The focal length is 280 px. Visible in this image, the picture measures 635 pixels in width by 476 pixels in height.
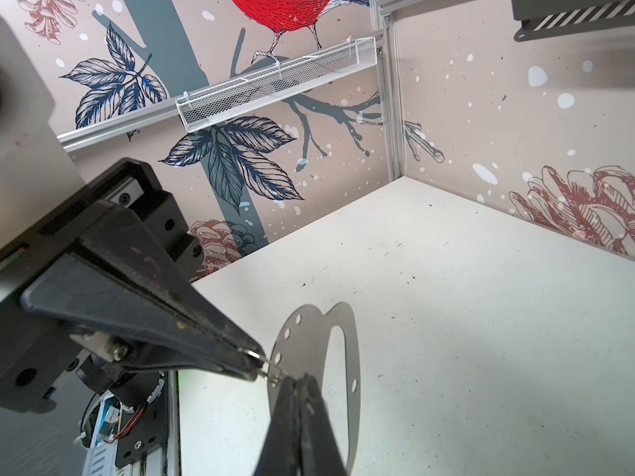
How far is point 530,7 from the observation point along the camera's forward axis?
1.123 feet

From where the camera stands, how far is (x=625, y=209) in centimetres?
48.2

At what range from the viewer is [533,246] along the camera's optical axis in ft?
1.752

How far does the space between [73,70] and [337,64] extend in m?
0.546

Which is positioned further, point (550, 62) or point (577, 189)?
point (577, 189)

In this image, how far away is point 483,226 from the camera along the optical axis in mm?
609

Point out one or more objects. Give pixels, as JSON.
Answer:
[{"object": "keyring", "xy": [277, 373]}]

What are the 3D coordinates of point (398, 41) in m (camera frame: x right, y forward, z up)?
(0.203, 0.716, 0.466)

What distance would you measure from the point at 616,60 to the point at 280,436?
0.625 meters

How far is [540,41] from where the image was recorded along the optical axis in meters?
0.484

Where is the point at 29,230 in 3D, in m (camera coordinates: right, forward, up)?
(-0.113, 0.104, 0.003)

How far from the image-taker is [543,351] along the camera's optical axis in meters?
0.390

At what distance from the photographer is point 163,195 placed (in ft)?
0.480

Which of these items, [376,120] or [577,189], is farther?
[376,120]

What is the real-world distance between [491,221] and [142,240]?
0.662 m

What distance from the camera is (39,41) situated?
47.1cm

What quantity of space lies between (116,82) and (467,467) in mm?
799

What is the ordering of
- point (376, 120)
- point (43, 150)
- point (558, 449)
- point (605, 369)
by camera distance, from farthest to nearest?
point (376, 120) > point (605, 369) > point (558, 449) > point (43, 150)
